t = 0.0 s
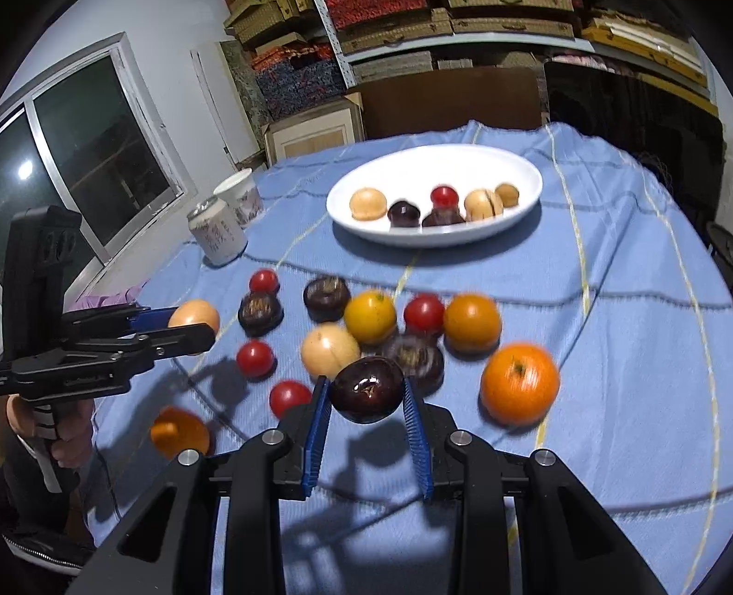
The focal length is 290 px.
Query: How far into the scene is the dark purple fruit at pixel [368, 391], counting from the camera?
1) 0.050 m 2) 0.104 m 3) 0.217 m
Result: 2
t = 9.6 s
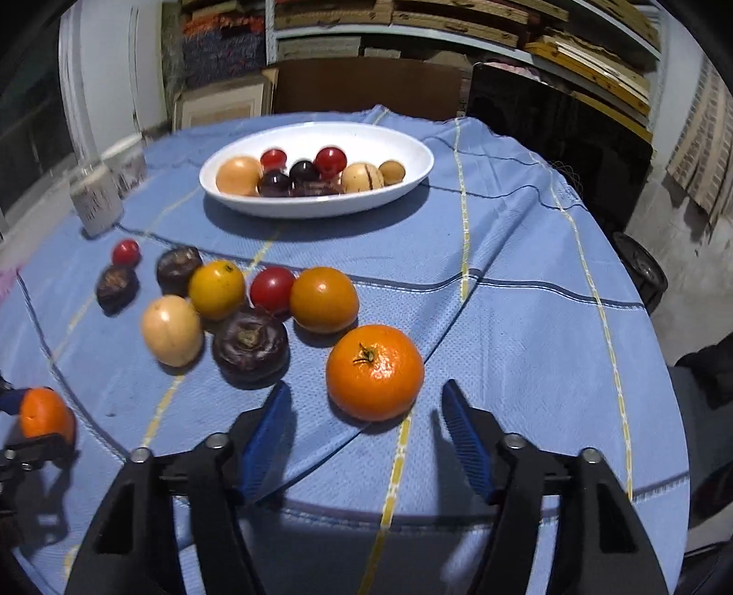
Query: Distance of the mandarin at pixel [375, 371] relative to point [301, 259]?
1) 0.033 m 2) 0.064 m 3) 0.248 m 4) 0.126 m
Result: 4
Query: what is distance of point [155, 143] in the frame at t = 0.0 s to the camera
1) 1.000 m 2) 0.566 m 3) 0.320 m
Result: 1
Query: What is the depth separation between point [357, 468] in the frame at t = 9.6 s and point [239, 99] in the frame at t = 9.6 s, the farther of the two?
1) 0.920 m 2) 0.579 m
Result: 1
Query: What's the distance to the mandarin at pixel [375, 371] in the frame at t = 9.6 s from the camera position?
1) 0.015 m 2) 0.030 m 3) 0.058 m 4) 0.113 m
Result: 4
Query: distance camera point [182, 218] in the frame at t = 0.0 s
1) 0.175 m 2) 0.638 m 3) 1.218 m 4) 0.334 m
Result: 3
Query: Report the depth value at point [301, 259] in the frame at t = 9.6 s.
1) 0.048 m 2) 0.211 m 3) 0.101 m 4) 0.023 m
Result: 2
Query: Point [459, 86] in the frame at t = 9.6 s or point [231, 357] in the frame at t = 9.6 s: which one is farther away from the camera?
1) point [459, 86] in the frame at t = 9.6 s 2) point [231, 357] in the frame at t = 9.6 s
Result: 1
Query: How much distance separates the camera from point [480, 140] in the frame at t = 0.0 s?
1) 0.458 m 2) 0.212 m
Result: 1
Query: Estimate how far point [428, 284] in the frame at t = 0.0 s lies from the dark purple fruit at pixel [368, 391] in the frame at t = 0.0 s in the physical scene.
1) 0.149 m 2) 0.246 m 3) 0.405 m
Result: 1
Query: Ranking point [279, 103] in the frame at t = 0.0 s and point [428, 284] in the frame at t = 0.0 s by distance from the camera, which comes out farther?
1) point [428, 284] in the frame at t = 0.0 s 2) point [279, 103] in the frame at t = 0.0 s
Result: 2
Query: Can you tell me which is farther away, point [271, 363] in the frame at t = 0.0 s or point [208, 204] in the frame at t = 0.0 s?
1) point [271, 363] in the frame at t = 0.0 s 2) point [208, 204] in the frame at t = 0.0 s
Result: 2
